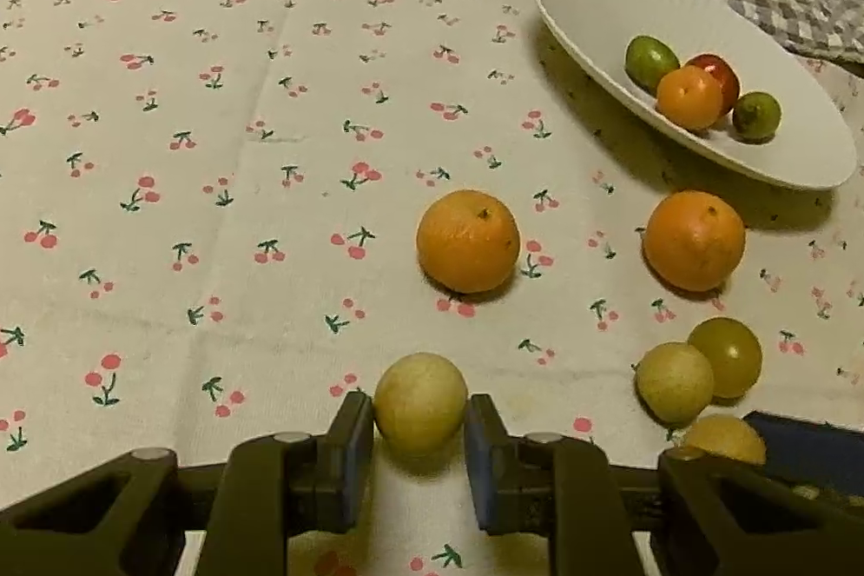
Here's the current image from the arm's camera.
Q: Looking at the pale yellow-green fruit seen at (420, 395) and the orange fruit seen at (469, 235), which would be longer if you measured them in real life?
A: The orange fruit
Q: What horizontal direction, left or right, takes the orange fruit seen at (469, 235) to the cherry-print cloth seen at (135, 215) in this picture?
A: Left
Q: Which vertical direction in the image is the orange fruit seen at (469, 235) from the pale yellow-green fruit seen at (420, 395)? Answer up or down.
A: Up
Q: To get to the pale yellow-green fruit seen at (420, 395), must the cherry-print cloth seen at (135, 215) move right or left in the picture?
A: Right
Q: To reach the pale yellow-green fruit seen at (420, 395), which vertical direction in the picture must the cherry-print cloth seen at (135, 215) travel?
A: Down
